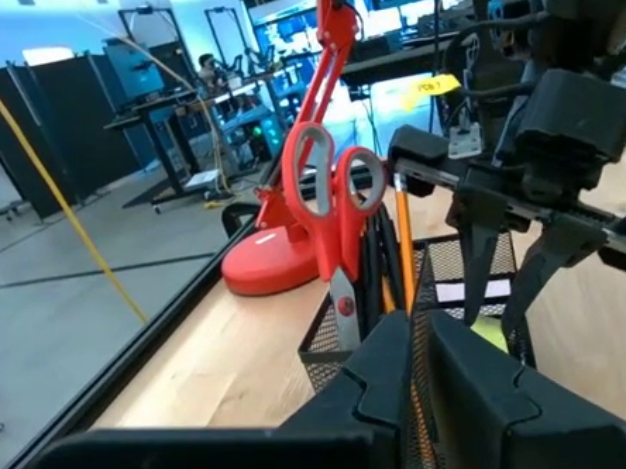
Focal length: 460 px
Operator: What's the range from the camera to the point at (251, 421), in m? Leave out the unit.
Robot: 0.328
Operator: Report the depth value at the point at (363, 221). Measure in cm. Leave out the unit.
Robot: 26.5
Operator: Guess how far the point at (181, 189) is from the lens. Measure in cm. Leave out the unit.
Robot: 414.9
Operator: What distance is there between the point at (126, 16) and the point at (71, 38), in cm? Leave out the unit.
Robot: 57.8
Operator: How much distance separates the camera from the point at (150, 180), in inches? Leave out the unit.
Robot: 193.2
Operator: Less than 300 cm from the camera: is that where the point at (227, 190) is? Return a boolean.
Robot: False
